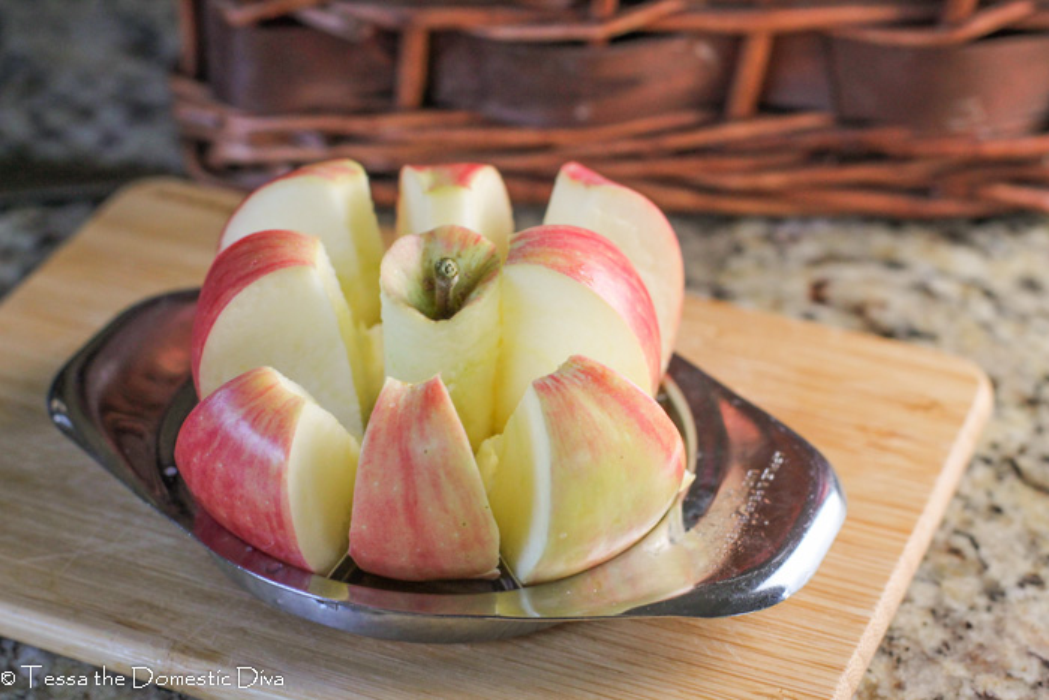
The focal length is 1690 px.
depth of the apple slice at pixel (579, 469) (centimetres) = 37.3
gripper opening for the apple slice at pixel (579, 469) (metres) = 0.040
